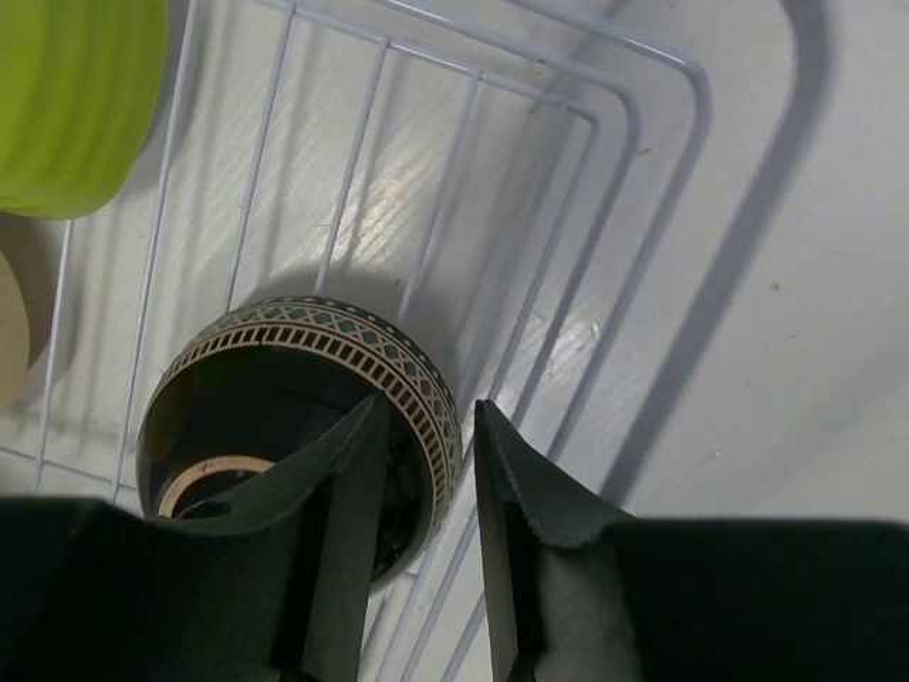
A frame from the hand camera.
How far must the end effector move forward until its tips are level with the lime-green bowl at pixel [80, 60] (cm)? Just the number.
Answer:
6.1
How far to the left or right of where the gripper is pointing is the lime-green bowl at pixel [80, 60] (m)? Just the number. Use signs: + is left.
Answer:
0.089
